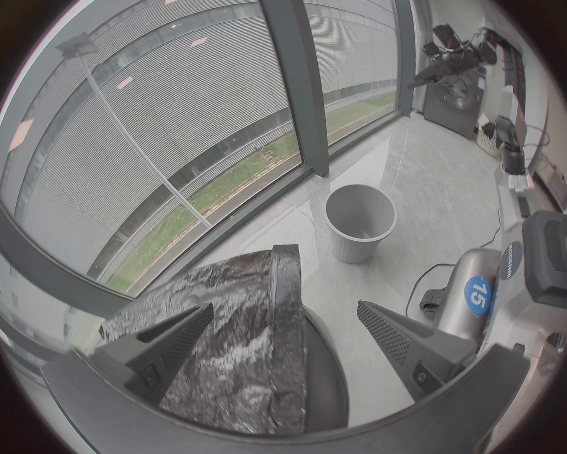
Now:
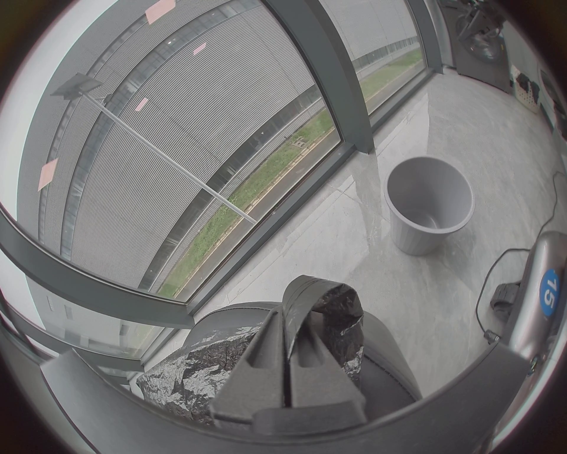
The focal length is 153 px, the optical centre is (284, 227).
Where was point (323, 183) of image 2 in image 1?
[279, 197]
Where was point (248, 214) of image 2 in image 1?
[206, 218]
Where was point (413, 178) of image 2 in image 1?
[352, 200]
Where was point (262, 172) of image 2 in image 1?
[226, 179]
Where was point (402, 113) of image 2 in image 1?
[359, 146]
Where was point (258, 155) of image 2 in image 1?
[225, 162]
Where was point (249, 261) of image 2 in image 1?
[201, 261]
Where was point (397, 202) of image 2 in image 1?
[332, 217]
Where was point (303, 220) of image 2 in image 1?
[256, 227]
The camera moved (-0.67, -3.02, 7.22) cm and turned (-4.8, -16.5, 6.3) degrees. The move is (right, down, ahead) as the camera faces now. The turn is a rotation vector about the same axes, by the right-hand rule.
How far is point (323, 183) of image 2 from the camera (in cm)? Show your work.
Match in image 1: (279, 197)
Lens distortion: small
Without the rotation = (279, 197) rotated by (4.8, 16.5, -6.3) degrees = (320, 181)
Parallax in x = 320 - 323 = -3 px, too small to triangulate
Estimated depth ≈ 75.7 cm
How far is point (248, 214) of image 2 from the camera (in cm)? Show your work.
Match in image 1: (206, 218)
Lens distortion: small
Without the rotation = (206, 218) rotated by (4.8, 16.5, -6.3) degrees = (254, 212)
Parallax in x = 254 - 248 = 6 px, too small to triangulate
Estimated depth ≈ 73.3 cm
